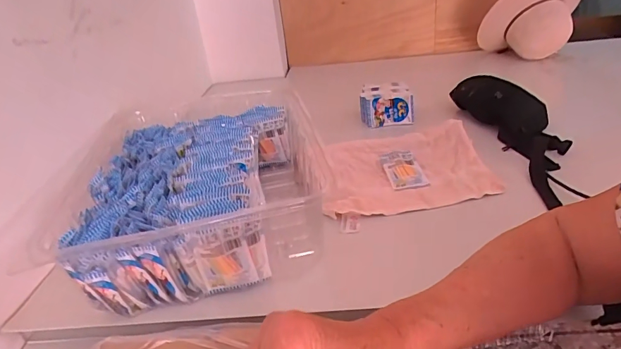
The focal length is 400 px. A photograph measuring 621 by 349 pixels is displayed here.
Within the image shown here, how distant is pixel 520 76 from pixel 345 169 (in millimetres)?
929

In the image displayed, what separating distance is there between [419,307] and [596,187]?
5.468ft

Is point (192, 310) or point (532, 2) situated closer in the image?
point (192, 310)

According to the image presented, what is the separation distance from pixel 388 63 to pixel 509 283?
1341mm

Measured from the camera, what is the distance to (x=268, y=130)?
2.528 feet

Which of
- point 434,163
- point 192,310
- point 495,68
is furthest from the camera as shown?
point 495,68

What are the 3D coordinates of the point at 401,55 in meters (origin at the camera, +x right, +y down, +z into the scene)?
(0.347, -0.453, 1.515)

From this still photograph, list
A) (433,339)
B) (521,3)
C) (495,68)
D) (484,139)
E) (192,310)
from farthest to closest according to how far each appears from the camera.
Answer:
(495,68) → (521,3) → (484,139) → (192,310) → (433,339)

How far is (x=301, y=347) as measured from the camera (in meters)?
0.223

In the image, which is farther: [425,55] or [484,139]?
[425,55]

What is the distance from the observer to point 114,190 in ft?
1.902

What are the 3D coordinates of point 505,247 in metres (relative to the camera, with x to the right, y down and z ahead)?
(0.165, 0.062, 0.333)

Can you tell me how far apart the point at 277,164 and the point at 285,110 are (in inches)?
4.30

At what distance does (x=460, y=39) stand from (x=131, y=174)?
1.248m

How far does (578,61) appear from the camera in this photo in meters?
1.287

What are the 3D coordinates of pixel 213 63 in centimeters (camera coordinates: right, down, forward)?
(-36.3, -42.2, 155.2)

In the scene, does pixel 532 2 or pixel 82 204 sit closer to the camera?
pixel 82 204

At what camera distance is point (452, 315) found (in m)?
0.276

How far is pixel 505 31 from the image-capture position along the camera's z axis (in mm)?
1207

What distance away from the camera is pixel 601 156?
151.5cm

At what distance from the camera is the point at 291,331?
226mm

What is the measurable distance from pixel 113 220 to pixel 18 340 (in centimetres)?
19.5

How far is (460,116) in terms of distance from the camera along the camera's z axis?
96.0 cm
